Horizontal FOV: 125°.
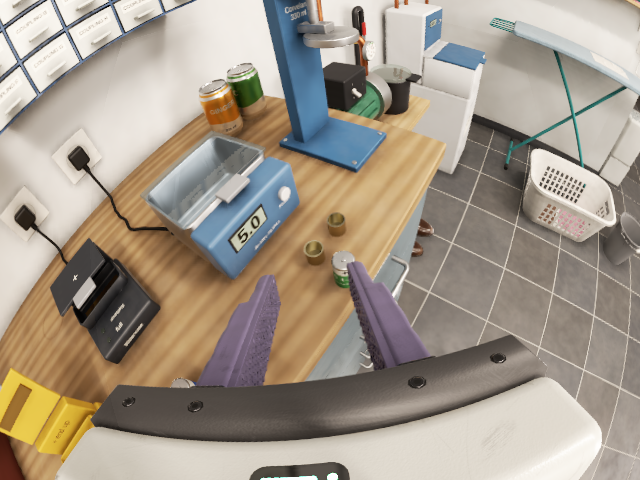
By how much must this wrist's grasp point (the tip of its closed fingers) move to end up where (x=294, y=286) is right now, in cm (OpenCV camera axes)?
(-2.6, 2.5, 14.4)

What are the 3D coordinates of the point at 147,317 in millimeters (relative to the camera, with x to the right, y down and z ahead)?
(-228, 103, 332)

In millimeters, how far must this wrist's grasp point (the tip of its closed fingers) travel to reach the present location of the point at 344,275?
110

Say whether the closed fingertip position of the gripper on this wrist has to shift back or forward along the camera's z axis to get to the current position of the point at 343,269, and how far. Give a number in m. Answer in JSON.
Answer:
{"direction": "forward", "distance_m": 0.097}

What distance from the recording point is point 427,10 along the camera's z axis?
3.335 ft

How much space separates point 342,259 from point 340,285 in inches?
1.69

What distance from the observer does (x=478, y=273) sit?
1.24 metres

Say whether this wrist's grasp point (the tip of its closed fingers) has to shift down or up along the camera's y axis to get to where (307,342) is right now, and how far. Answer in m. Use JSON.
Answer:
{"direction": "down", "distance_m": 0.082}

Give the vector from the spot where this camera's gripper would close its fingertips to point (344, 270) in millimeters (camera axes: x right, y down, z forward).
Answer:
(31, 0, 97)

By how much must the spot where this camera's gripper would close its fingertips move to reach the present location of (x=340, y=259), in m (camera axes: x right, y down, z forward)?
(0.027, -0.011, 0.102)

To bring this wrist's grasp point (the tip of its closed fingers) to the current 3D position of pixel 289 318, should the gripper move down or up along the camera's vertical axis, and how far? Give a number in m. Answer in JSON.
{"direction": "down", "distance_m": 0.059}

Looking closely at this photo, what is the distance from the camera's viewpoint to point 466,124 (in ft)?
4.45

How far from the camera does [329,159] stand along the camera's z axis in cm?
45.6

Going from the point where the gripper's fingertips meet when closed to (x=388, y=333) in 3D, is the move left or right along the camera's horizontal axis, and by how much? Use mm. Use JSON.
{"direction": "right", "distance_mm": 32}

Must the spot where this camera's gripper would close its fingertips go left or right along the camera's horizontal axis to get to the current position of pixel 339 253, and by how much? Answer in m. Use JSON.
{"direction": "right", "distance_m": 0.026}

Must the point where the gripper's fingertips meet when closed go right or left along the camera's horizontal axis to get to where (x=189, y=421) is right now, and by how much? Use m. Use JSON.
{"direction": "left", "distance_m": 0.028}

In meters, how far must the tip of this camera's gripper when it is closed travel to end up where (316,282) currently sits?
0.14

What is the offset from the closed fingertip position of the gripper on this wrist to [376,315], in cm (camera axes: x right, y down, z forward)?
(3.0, 0.1, -8.3)
